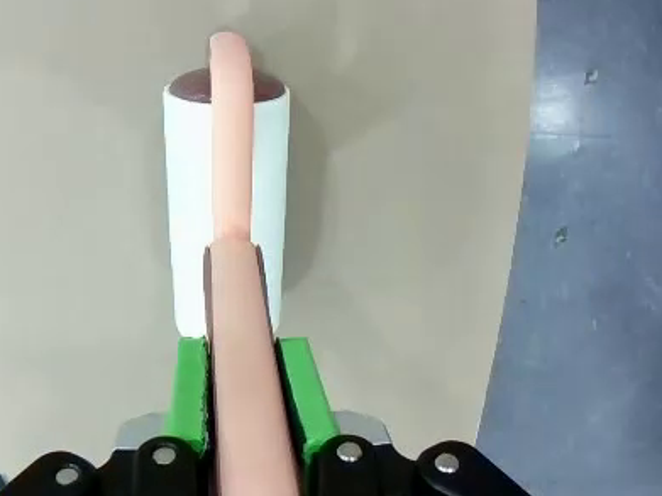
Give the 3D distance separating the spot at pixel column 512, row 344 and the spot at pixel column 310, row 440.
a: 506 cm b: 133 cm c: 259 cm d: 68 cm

b: 133 cm

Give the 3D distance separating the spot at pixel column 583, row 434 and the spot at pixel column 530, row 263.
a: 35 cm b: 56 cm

b: 56 cm

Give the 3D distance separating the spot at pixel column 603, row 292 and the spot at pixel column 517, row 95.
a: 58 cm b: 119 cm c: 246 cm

b: 119 cm

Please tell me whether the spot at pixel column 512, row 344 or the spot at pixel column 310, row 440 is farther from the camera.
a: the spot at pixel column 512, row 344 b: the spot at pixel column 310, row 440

a: the spot at pixel column 512, row 344

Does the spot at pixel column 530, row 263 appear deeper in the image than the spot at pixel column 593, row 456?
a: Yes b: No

b: No

